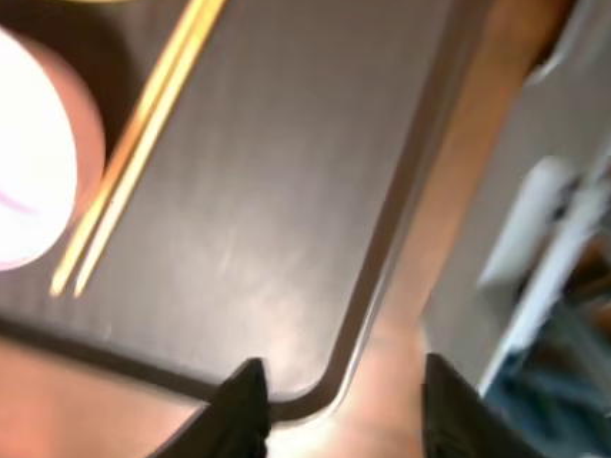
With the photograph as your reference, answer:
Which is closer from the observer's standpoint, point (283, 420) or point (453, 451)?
point (453, 451)

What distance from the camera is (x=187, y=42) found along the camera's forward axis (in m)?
0.239

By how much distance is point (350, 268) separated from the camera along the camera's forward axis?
262 mm

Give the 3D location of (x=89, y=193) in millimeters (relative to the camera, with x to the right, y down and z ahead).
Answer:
(-116, -19, 257)

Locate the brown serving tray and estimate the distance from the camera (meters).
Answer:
[310, 159], 0.247 meters

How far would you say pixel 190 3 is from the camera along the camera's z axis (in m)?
0.233

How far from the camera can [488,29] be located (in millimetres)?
213

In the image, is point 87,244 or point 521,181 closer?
point 521,181

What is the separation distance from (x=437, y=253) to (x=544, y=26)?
123 mm

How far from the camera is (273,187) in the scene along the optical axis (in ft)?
0.839

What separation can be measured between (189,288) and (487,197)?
17.9cm

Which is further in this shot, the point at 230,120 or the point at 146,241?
the point at 146,241

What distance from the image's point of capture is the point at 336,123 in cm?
23.9

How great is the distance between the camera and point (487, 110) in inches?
8.84

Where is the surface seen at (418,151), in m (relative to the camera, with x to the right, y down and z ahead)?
(0.059, -0.040, 0.236)

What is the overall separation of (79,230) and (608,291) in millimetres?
302

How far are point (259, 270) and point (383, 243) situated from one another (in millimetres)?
74

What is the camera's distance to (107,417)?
1.089ft
